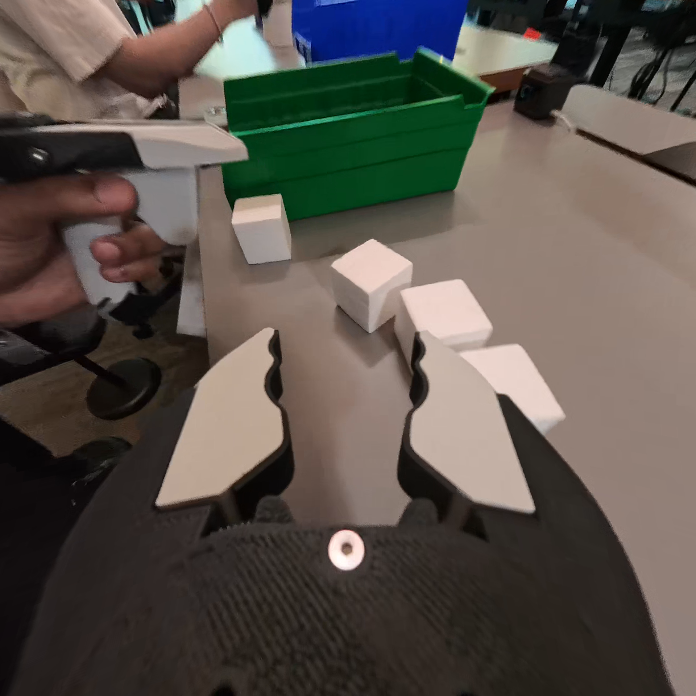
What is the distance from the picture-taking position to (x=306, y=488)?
19.0 cm

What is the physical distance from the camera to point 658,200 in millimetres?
340

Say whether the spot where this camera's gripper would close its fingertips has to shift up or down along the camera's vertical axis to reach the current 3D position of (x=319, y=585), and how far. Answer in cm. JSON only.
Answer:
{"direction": "down", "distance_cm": 4.4}

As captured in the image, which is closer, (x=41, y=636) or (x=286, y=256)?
(x=41, y=636)

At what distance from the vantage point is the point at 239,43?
835mm

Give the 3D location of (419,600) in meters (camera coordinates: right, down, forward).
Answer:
(0.011, 0.039, 0.045)

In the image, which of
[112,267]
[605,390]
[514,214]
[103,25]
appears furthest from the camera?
[103,25]

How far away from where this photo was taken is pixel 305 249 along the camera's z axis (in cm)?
33.4

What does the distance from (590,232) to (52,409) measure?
5.149 feet

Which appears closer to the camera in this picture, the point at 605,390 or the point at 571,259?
the point at 605,390

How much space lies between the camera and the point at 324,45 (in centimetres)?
50.3

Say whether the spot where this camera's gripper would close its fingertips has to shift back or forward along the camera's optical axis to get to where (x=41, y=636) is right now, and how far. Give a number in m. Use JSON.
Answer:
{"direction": "back", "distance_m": 0.102}

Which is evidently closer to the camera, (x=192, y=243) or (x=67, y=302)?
(x=67, y=302)

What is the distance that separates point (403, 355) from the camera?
0.24 m

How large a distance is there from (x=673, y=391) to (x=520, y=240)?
0.617 ft

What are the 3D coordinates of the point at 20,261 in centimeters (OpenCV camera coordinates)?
(-18.1, -4.8, 16.1)

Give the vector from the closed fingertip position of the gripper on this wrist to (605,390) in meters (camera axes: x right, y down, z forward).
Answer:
(0.189, 0.038, 0.068)

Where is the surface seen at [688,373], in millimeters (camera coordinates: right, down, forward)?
(252, 19, 216)

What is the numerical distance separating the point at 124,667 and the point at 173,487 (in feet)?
0.10

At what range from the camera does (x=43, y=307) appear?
18.4cm

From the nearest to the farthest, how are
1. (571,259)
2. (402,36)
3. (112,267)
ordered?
1. (112,267)
2. (571,259)
3. (402,36)

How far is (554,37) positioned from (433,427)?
9.040ft

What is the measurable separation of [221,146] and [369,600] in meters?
0.20

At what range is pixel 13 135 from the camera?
120mm

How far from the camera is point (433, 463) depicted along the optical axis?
0.229 feet

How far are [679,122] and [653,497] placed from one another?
0.61 meters

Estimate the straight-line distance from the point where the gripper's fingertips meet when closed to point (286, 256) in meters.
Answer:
0.21
